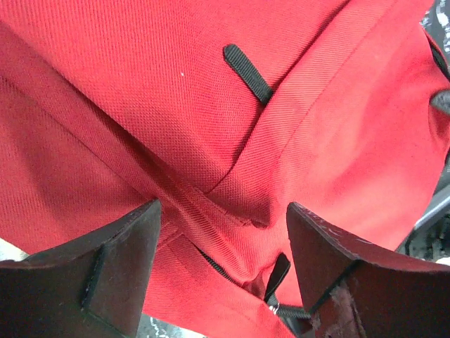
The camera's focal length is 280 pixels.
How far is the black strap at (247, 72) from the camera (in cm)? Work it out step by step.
Real span ≈ 3.4 cm
Opposite edges: (225, 46), (270, 98)
Apparent span = √((270 - 225)² + (98 - 46)²) = 69 px
Distance from the camera = focal length · real span / apparent span = 280 · 3.4 / 69 = 13.8 cm
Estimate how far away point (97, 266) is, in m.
0.077
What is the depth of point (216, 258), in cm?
15.6
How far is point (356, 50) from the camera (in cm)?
17.8
